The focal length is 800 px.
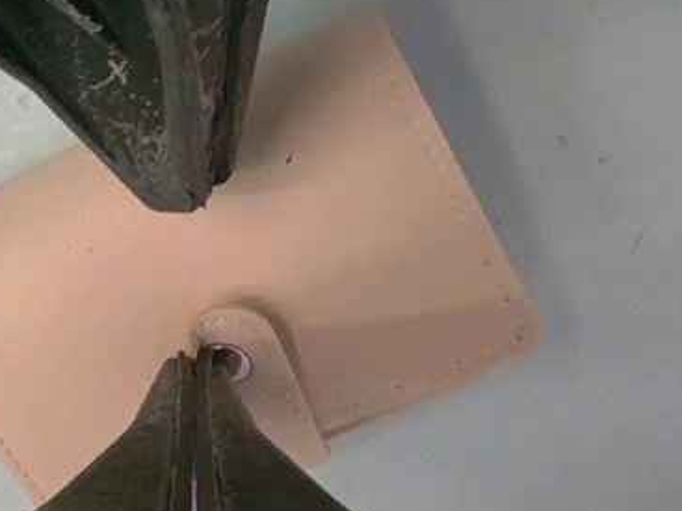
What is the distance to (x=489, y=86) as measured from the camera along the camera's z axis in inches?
6.30

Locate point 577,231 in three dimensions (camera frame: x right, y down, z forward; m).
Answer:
(0.046, -0.005, 0.171)

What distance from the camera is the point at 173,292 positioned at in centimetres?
14.2

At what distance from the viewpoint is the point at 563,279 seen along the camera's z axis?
0.570 feet

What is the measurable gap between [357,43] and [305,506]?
81 millimetres

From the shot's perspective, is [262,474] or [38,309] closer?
[262,474]

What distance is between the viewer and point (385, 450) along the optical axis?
184 mm

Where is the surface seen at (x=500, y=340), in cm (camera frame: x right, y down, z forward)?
(2.8, 1.5, 14.9)

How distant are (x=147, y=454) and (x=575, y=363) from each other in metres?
0.112

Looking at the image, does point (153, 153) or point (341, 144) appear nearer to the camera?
point (153, 153)

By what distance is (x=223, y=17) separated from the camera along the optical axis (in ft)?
0.293

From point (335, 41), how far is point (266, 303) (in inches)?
1.82

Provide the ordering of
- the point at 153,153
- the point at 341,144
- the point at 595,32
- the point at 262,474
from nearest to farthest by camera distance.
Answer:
the point at 262,474, the point at 153,153, the point at 341,144, the point at 595,32

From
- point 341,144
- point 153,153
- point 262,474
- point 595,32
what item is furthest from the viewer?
point 595,32

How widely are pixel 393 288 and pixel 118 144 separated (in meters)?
0.056

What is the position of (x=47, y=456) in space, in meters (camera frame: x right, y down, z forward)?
(-0.057, 0.039, 0.147)

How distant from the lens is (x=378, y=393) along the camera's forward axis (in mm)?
151

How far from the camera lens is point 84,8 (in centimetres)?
8.9

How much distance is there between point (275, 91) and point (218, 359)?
4.8 centimetres

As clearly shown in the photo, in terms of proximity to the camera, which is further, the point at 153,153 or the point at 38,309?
the point at 38,309

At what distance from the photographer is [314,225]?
13.9 centimetres

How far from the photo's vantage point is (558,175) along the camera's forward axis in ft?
0.547
